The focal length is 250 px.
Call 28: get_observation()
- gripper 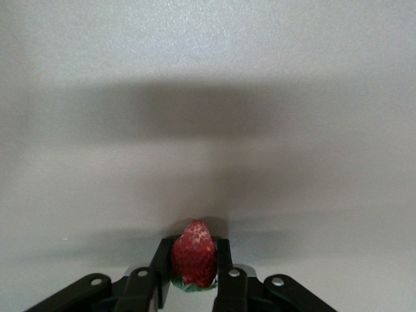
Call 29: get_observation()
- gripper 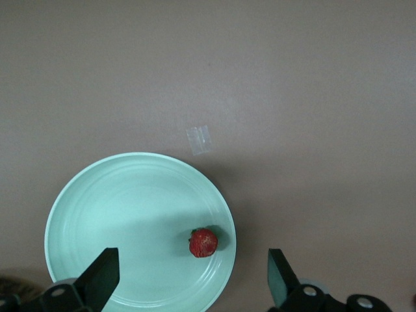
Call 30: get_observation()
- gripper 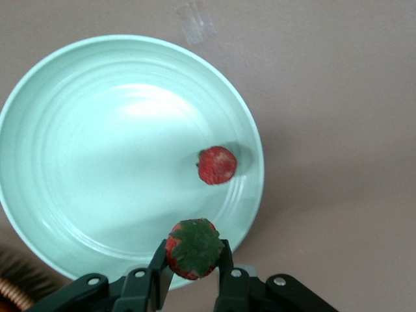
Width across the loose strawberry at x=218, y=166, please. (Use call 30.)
3.0 cm

